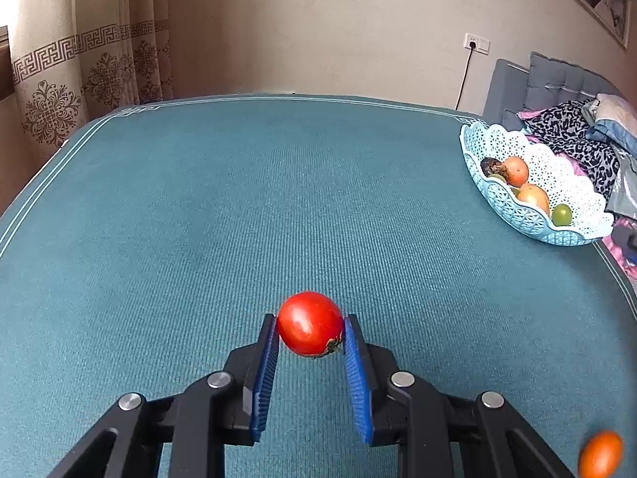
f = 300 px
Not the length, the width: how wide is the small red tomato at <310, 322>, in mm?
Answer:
26 mm
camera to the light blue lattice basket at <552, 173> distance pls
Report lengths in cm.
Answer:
30.3 cm
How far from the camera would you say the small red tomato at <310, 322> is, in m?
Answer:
0.112 m
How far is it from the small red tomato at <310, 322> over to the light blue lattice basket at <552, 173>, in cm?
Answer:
41.3 cm
